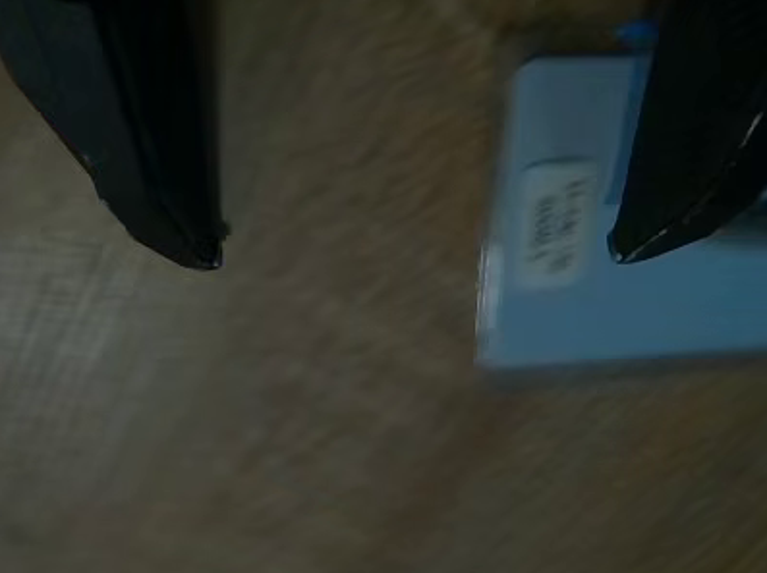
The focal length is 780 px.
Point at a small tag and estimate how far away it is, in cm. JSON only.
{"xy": [557, 188], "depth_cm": 12.3}
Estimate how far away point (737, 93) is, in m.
0.077
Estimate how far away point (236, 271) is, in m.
0.125
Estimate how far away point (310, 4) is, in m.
0.103
